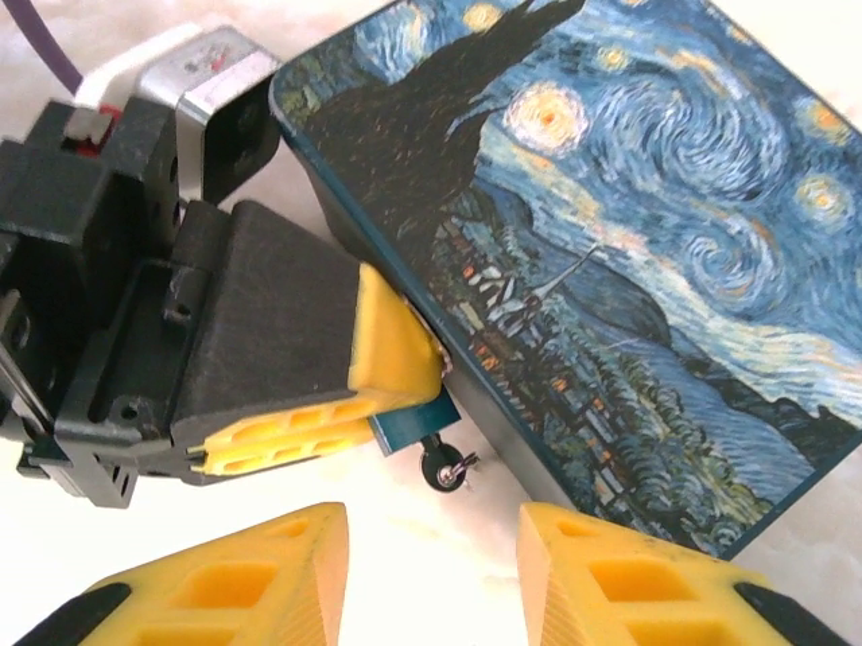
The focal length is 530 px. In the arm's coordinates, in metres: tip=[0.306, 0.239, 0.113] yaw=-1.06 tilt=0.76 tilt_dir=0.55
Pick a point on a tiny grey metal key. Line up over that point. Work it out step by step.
Tiny grey metal key: pixel (442, 467)
Where the gripper would land: (441, 513)
Gap right in the picture ≈ 0.000 m
Gap up in the picture ≈ 0.015 m
Picture right, in the arm's axes = (cos(yaw), sin(yaw)) = (cos(-1.06), sin(-1.06)) = (0.489, -0.872)
Picture up, in the arm's axes = (-sin(yaw), cos(yaw)) = (0.872, 0.489)
Move = gap right · picture right + gap up · picture up = 0.000 · (0.489, -0.872) + 0.015 · (0.872, 0.489) = (0.013, 0.007) m
Goal = tip + move = (0.306, 0.239) + (0.013, 0.007) = (0.319, 0.246) m
Length of the move = √(0.013² + 0.007²) = 0.015 m
Lined up already (within 0.02 m)? 0.015 < 0.02, so yes
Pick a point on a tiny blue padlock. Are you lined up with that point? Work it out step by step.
Tiny blue padlock: pixel (402, 431)
Where the gripper would land: (441, 513)
Gap right in the picture ≈ -0.009 m
Gap up in the picture ≈ 0.022 m
Picture right, in the arm's axes = (cos(yaw), sin(yaw)) = (cos(-1.06), sin(-1.06)) = (0.489, -0.872)
Picture up, in the arm's axes = (-sin(yaw), cos(yaw)) = (0.872, 0.489)
Move = gap right · picture right + gap up · picture up = -0.009 · (0.489, -0.872) + 0.022 · (0.872, 0.489) = (0.015, 0.019) m
Goal = tip + move = (0.306, 0.239) + (0.015, 0.019) = (0.321, 0.258) m
Length of the move = √(0.015² + 0.019²) = 0.024 m
Lined up (within 0.02 m)? 0.024 ≥ 0.02, so no
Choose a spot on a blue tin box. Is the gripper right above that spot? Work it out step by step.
Blue tin box: pixel (647, 242)
Where the gripper would land: (441, 513)
Gap right in the picture ≈ 0.056 m
Gap up in the picture ≈ 0.069 m
Picture right, in the arm's axes = (cos(yaw), sin(yaw)) = (cos(-1.06), sin(-1.06)) = (0.489, -0.872)
Picture up, in the arm's axes = (-sin(yaw), cos(yaw)) = (0.872, 0.489)
Move = gap right · picture right + gap up · picture up = 0.056 · (0.489, -0.872) + 0.069 · (0.872, 0.489) = (0.088, -0.015) m
Goal = tip + move = (0.306, 0.239) + (0.088, -0.015) = (0.394, 0.224) m
Length of the move = √(0.088² + (-0.015)²) = 0.089 m
Lined up (within 0.02 m)? 0.089 ≥ 0.02, so no
